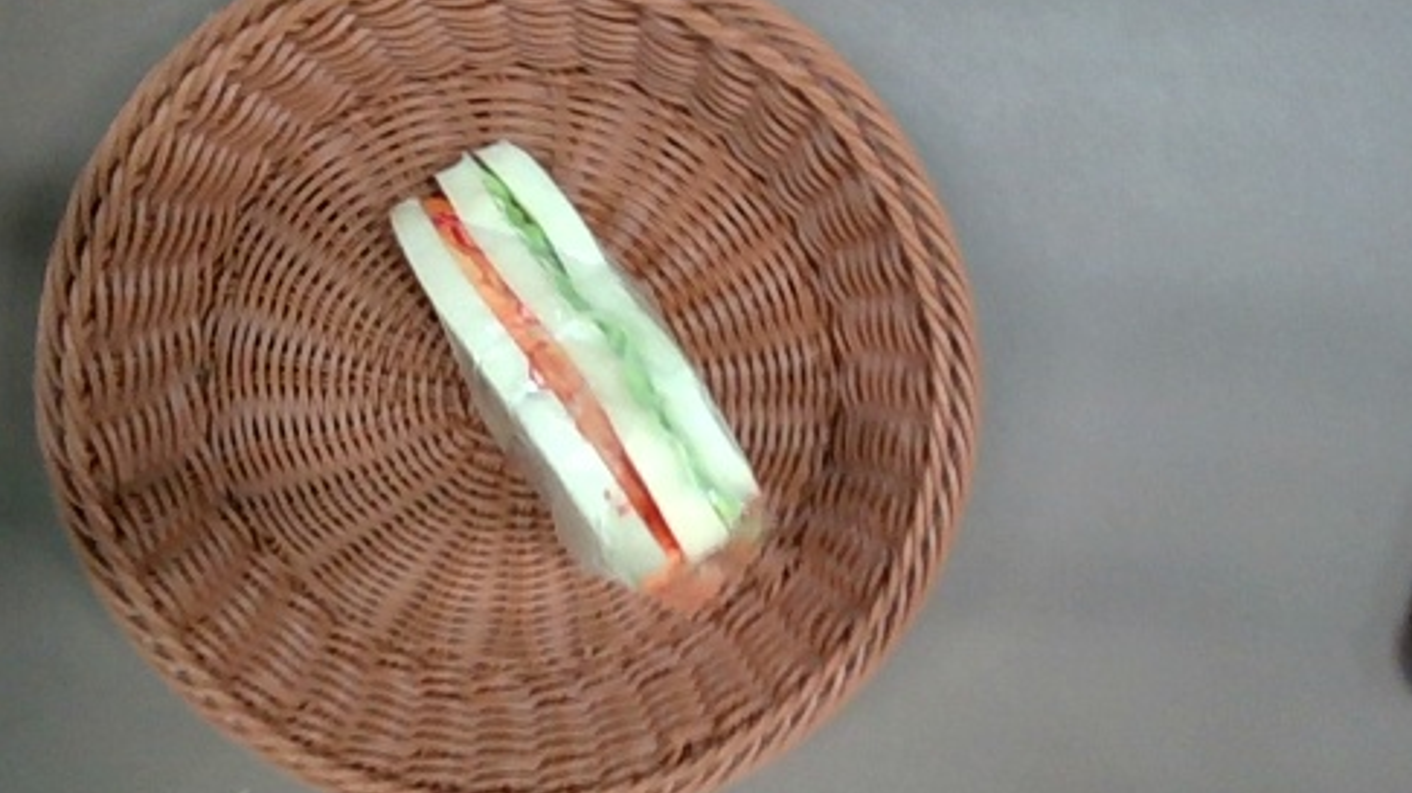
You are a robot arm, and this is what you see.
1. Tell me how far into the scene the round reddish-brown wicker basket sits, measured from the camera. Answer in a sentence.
Looking through the camera, the round reddish-brown wicker basket is about 39.4 cm away.
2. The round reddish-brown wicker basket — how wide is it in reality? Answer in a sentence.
From the image, the width of the round reddish-brown wicker basket is estimated at 28.9 cm.
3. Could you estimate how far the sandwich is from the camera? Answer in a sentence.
In this image, the depth of the sandwich is roughly 30.8 cm.
